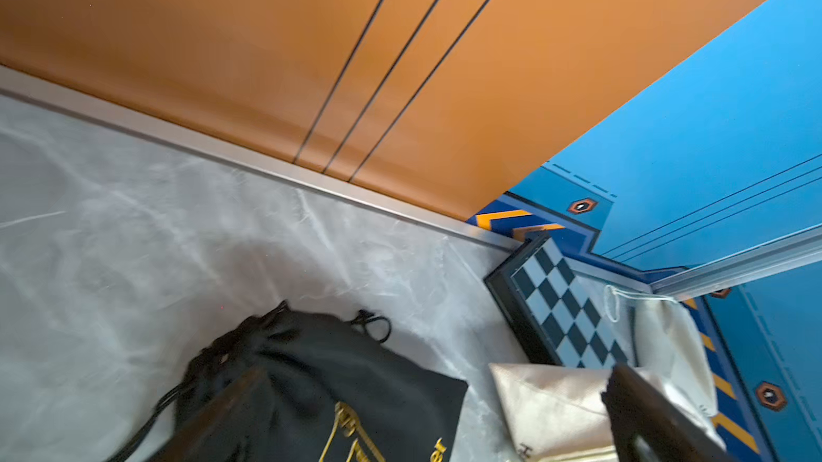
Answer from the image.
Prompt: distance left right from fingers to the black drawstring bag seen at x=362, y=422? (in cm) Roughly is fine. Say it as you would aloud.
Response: Left by six centimetres

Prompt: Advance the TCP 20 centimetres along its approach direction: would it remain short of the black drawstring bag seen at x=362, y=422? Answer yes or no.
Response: No

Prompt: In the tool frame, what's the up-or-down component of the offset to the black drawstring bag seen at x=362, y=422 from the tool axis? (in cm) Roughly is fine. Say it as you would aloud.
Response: Down by nineteen centimetres

